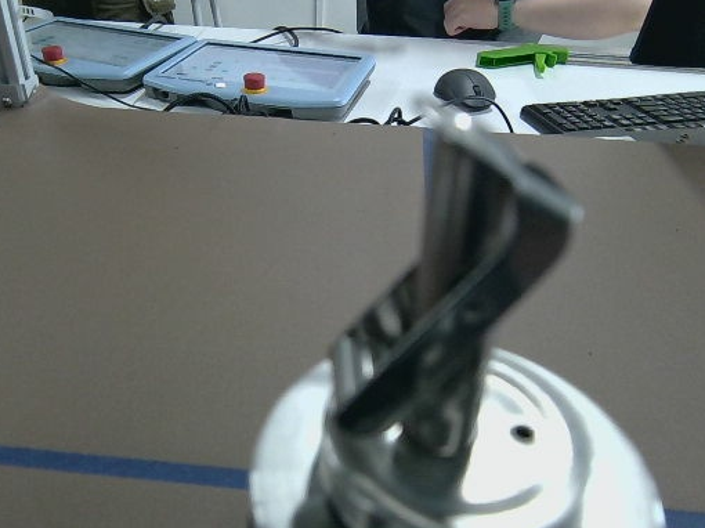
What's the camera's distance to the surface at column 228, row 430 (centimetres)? 29.5
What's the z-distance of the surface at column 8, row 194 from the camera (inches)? 18.2
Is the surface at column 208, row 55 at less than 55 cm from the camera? No.
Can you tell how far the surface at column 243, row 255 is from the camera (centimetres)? 41.6
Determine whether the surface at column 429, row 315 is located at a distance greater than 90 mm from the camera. Yes.
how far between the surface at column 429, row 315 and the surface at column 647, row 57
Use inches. 25.2
